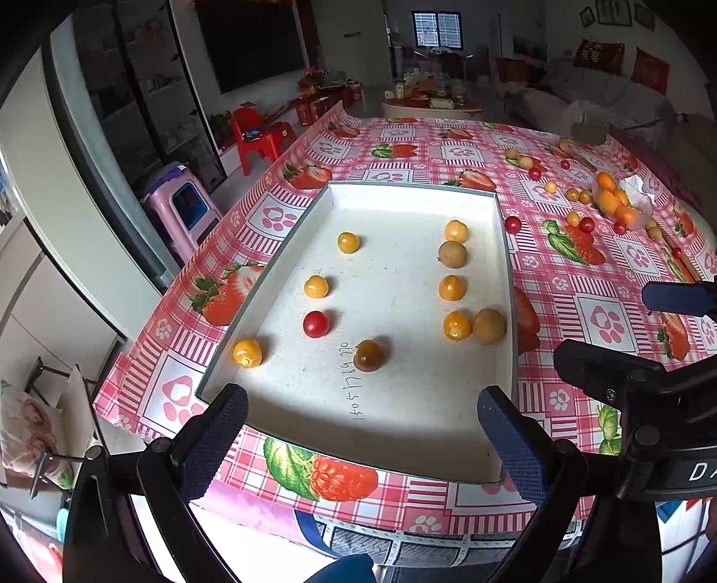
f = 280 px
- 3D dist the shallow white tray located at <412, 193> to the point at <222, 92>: 241.4 centimeters
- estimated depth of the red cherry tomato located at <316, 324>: 20.9 centimeters
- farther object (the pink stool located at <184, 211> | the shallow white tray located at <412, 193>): the pink stool
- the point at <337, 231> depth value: 30.7 centimeters
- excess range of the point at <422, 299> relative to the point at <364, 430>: 6.0 centimeters
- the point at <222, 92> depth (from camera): 156.8 centimeters
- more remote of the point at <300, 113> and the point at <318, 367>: the point at <300, 113>
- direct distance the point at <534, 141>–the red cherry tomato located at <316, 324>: 65.1 centimeters
